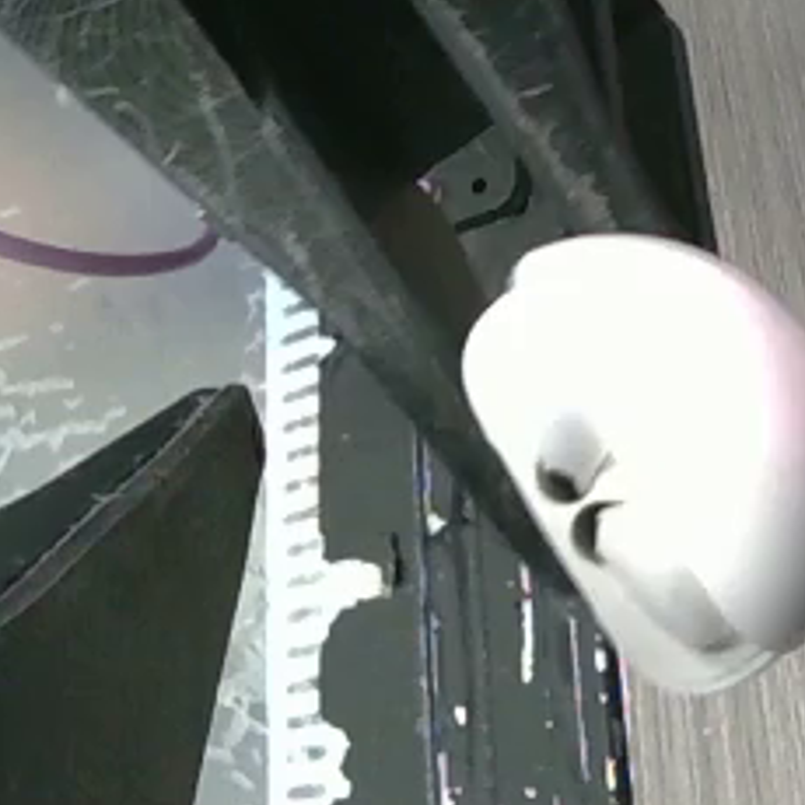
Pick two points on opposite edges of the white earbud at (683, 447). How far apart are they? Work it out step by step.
Real size ≈ 4.6 cm
Edge pixels: (558, 246), (803, 638)
Size in pixels = √((803 - 558)² + (638 - 246)²) = 462 px
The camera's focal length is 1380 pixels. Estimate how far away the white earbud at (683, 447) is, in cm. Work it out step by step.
Distance = focal length × real size / size in pixels = 1380 × 4.6 / 462 = 13.7 cm
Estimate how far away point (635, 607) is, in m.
0.140
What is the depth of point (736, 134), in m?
0.423
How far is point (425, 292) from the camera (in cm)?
16.3
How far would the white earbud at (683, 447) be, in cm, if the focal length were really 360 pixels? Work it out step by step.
Distance = focal length × real size / size in pixels = 360 × 4.6 / 462 = 3.6 cm
